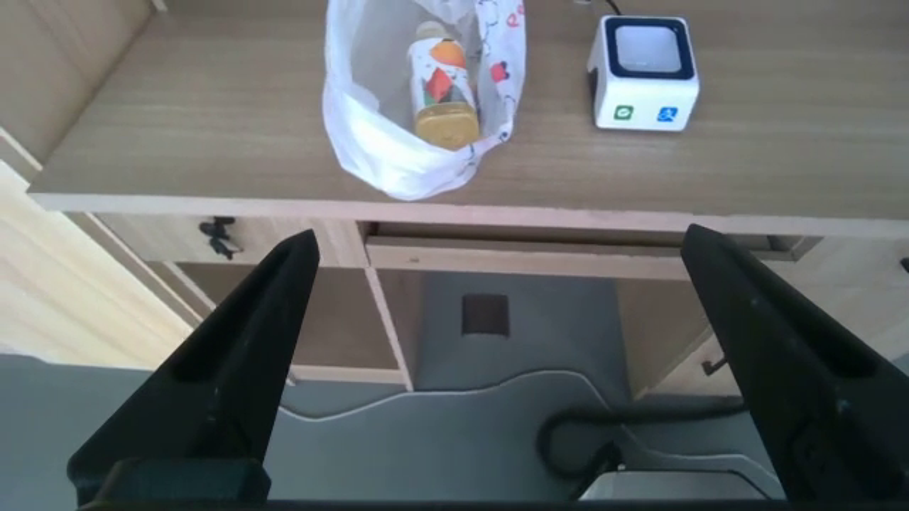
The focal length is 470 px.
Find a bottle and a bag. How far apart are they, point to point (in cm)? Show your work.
Bottle: at (446, 122), depth ≈ 44.1 cm
Bag: at (408, 168), depth ≈ 40.3 cm
Difference across the image ≈ 6.0 cm
Depth difference = 44.1 - 40.3 = 3.8 cm
Distance = √(difference across the image² + depth difference²) = √(6.0² + 3.8²) = 7.1 cm
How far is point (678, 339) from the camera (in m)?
0.835
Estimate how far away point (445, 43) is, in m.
0.494
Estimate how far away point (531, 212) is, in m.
0.456
